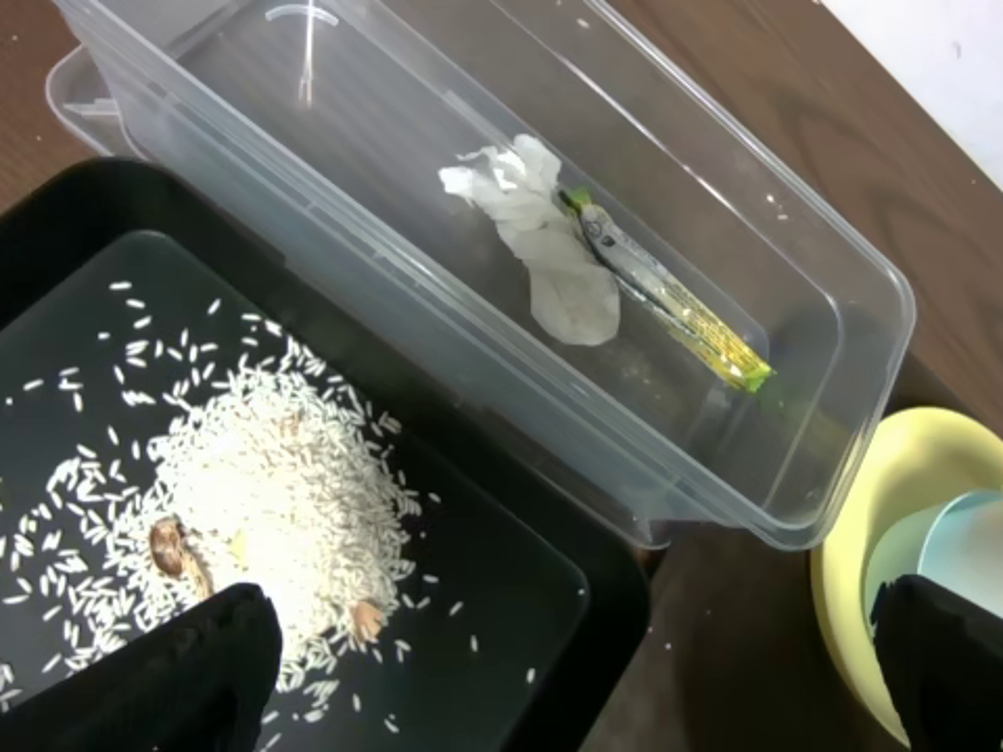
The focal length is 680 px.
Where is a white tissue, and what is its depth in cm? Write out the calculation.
Position in the image: (573, 285)
Endpoints: (483, 148), (614, 335)
Apparent size = sqrt((614 - 483)^2 + (335 - 148)^2) = 228 px
True size ≈ 10.5 cm
Depth = focal length * true size / apparent size = 680 * 10.5 / 228 = 31.3 cm
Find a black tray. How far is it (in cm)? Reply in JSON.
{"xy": [7, 312], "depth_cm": 24.2}
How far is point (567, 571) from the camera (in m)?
0.306
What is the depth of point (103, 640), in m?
0.234
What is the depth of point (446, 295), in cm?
21.0
